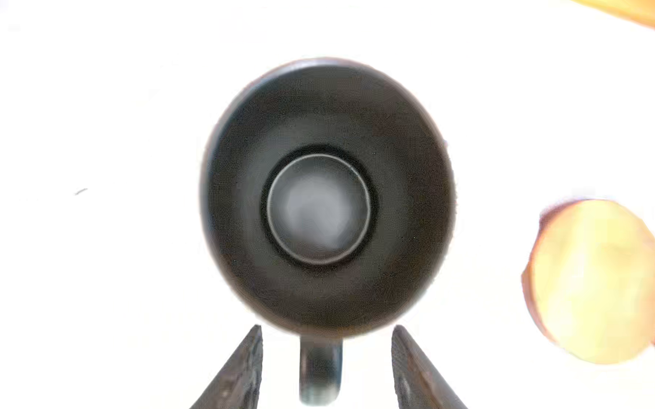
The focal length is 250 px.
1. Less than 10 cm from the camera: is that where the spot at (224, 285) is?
Nope
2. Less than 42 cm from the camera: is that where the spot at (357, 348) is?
Yep
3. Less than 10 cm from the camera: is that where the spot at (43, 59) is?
Nope
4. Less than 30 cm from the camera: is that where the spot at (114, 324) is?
Yep
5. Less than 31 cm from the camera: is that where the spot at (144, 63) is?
Yep
